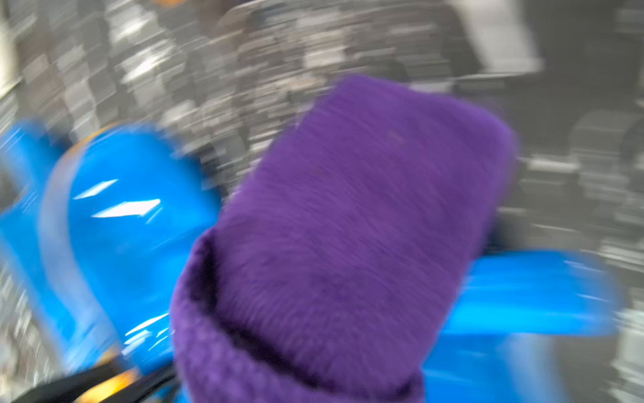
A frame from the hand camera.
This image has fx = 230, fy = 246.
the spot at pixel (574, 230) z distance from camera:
12.2 cm
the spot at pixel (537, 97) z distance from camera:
11.7 cm
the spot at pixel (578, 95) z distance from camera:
11.2 cm
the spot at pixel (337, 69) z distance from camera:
14.7 cm
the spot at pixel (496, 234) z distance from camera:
13.5 cm
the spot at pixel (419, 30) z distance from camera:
12.9 cm
